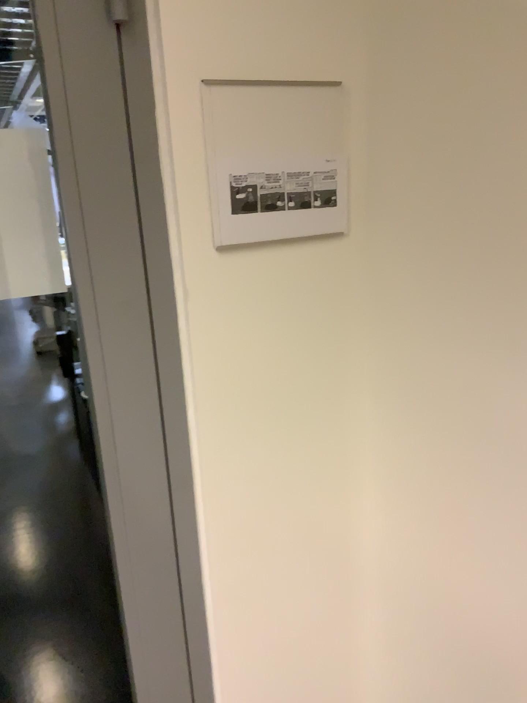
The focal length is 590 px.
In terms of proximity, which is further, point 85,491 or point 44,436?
point 44,436

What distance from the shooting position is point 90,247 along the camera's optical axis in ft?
2.53

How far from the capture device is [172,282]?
82cm

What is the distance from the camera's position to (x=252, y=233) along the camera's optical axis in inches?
33.0

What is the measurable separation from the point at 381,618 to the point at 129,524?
0.51 metres

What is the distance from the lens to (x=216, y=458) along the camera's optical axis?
90cm

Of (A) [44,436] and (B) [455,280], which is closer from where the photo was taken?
(B) [455,280]

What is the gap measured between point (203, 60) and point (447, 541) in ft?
2.45

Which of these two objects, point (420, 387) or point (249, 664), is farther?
point (249, 664)

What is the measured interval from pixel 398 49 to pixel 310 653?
3.35 feet

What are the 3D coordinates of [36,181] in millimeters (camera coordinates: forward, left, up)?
(772, 298, 213)

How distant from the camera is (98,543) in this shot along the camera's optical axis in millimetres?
2631

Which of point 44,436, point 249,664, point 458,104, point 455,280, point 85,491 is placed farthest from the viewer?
point 44,436

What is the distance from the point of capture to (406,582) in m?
0.98

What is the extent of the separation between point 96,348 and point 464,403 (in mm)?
501

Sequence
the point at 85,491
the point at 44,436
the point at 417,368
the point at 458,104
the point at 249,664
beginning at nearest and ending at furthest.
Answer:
the point at 458,104, the point at 417,368, the point at 249,664, the point at 85,491, the point at 44,436

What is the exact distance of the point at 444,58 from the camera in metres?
0.71

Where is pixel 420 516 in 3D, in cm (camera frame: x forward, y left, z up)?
(92, -25, -27)

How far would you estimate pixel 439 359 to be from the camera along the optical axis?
81cm

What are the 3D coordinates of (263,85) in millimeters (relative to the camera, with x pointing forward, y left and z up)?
(798, -2, 351)

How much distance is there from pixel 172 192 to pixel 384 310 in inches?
14.3

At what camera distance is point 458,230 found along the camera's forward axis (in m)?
0.74

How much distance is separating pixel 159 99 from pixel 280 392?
46 centimetres
